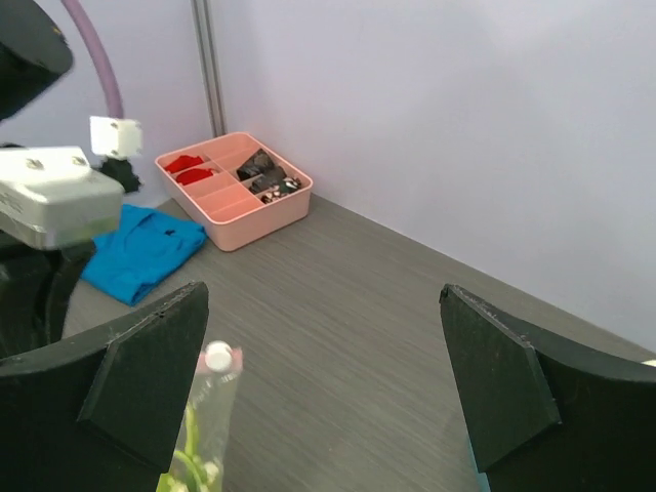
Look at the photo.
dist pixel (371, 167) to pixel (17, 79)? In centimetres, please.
It comes to 67.2 cm.
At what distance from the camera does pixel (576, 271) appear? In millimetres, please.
It's about 672 mm away.
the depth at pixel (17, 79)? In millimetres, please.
Around 193 mm.
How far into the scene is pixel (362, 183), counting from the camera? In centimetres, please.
Depth: 85.7 cm.
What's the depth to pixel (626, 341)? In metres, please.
0.676 m or so.
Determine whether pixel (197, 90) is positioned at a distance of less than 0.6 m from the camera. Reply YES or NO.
NO
